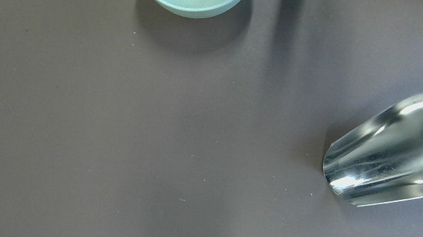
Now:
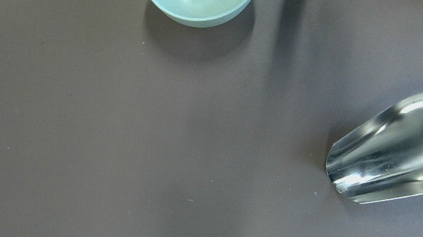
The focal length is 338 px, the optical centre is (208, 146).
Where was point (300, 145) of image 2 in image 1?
[297, 144]
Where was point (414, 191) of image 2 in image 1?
[412, 194]
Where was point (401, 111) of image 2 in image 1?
[401, 112]
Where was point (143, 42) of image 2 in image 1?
[134, 32]
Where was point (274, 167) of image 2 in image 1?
[269, 167]
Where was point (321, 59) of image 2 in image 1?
[320, 55]
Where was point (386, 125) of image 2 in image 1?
[385, 126]
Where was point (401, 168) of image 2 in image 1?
[399, 169]
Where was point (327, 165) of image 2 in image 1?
[324, 166]
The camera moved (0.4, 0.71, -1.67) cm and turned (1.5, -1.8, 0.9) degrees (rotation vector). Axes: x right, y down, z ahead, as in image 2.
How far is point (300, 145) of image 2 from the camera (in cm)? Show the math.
Match in image 1: (297, 144)
Lens distortion: small
With the camera's turn undone = (297, 144) rotated by (-1.5, 1.8, -0.9) degrees = (308, 151)
Disparity in x = 308 - 300 = 8 px, too small to triangulate
Depth ≈ 37.8 cm
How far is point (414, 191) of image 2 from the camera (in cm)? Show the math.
Match in image 1: (412, 194)
Lens distortion: small
With the camera's turn undone = (412, 194) rotated by (-1.5, 1.8, -0.9) degrees = (428, 201)
Disparity in x = 428 - 414 = 14 px
Pixels from centre = 428 - 208 = 220 px
Depth = (focal length · move right - pixels from centre · move ahead) / disparity = (338 · 0.4 - 220 · (-1.67)) / 14 = (135.2 - (-367.4)) / 14 = 502.6 / 14 = 35.9 cm
